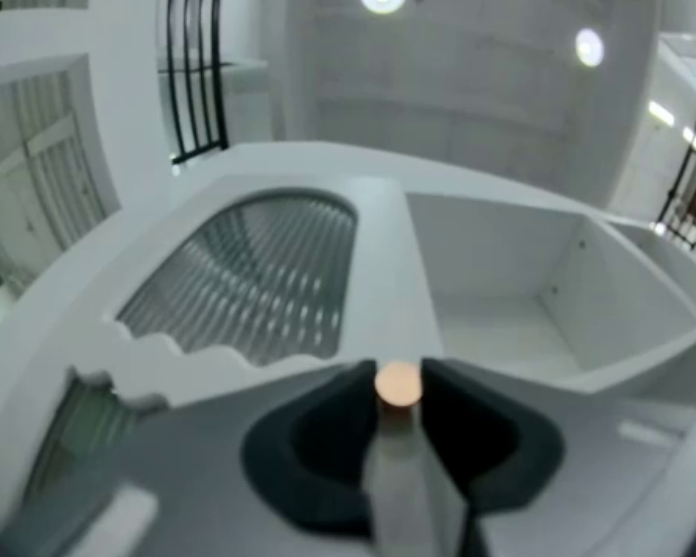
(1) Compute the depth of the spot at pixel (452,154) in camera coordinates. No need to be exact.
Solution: About 393 cm from the camera.
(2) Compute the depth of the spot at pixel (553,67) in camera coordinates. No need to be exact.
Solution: About 214 cm from the camera.
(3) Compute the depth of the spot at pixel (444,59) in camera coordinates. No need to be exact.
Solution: About 268 cm from the camera.
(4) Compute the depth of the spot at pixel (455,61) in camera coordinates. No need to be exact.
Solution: About 265 cm from the camera.
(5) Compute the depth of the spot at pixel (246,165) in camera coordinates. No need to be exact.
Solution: About 131 cm from the camera.
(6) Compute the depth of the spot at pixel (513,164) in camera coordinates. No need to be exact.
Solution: About 376 cm from the camera.
